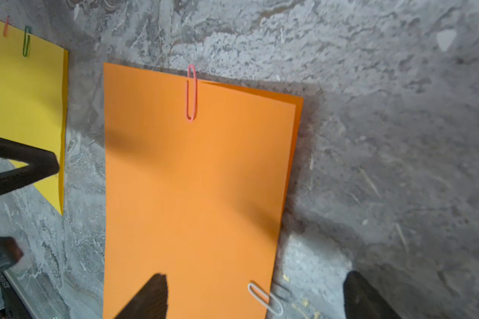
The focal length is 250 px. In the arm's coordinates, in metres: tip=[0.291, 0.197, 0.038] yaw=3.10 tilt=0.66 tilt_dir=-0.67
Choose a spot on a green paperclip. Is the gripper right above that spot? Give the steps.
Green paperclip: pixel (26, 40)
Going straight down, the gripper lands at: (289, 256)
Offset right in the picture ≈ -0.286 m
Offset up in the picture ≈ 0.129 m
Picture right, in the arm's axes = (cos(yaw), sin(yaw)) = (cos(3.10), sin(3.10)) = (-0.999, 0.042)
Picture up, in the arm's axes = (-sin(yaw), cos(yaw)) = (-0.042, -0.999)
Move = offset right × picture right + offset up × picture up = -0.286 × (-0.999, 0.042) + 0.129 × (-0.042, -0.999) = (0.280, -0.141) m
Target = tip + move = (0.291, 0.197) + (0.280, -0.141) = (0.571, 0.056) m
Distance to move = √(0.280² + (-0.141)²) = 0.313 m
Lined up (within 0.02 m)? 0.313 ≥ 0.02, so no
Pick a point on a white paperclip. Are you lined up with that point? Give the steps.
White paperclip: pixel (264, 298)
Going straight down, the gripper lands at: (289, 256)
Offset right in the picture ≈ -0.013 m
Offset up in the picture ≈ -0.025 m
Picture right, in the arm's axes = (cos(yaw), sin(yaw)) = (cos(3.10), sin(3.10)) = (-0.999, 0.042)
Picture up, in the arm's axes = (-sin(yaw), cos(yaw)) = (-0.042, -0.999)
Move = offset right × picture right + offset up × picture up = -0.013 × (-0.999, 0.042) + (-0.025) × (-0.042, -0.999) = (0.014, 0.024) m
Target = tip + move = (0.291, 0.197) + (0.014, 0.024) = (0.305, 0.221) m
Distance to move = √(0.014² + 0.024²) = 0.028 m
Lined up (within 0.02 m)? 0.028 ≥ 0.02, so no
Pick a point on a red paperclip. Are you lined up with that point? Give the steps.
Red paperclip: pixel (191, 92)
Going straight down, the gripper lands at: (289, 256)
Offset right in the picture ≈ -0.058 m
Offset up in the picture ≈ 0.073 m
Picture right, in the arm's axes = (cos(yaw), sin(yaw)) = (cos(3.10), sin(3.10)) = (-0.999, 0.042)
Picture up, in the arm's axes = (-sin(yaw), cos(yaw)) = (-0.042, -0.999)
Move = offset right × picture right + offset up × picture up = -0.058 × (-0.999, 0.042) + 0.073 × (-0.042, -0.999) = (0.055, -0.075) m
Target = tip + move = (0.291, 0.197) + (0.055, -0.075) = (0.346, 0.122) m
Distance to move = √(0.055² + (-0.075)²) = 0.093 m
Lined up (within 0.02 m)? 0.093 ≥ 0.02, so no
